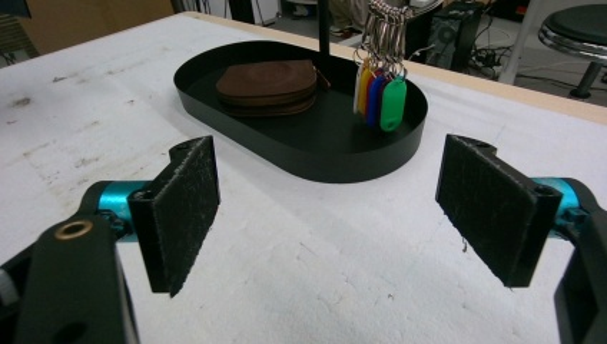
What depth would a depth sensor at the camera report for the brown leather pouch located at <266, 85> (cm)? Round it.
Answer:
32 cm
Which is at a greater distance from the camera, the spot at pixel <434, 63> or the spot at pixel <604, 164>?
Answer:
The spot at pixel <434, 63>
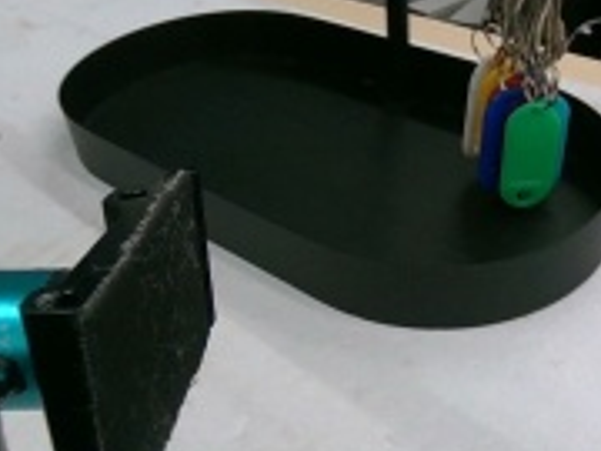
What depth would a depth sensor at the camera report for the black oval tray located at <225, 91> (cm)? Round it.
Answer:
43 cm
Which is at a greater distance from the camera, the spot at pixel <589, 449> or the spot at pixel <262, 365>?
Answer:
The spot at pixel <262, 365>
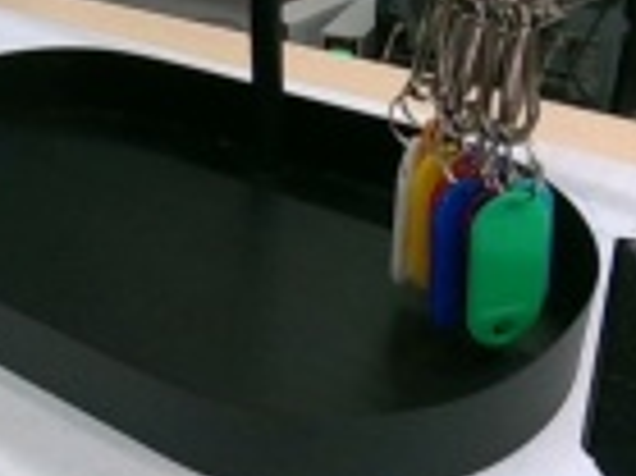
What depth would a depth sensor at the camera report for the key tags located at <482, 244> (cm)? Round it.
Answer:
28 cm
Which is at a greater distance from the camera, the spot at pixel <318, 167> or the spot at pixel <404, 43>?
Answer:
The spot at pixel <404, 43>
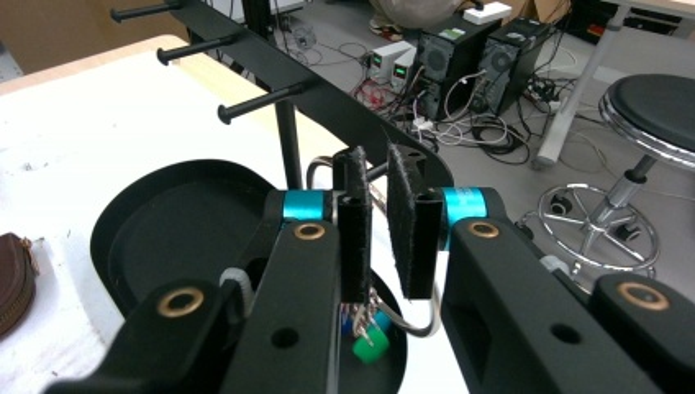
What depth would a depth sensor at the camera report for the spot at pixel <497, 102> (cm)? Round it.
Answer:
156 cm
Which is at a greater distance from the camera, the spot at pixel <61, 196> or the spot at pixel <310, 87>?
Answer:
The spot at pixel <61, 196>
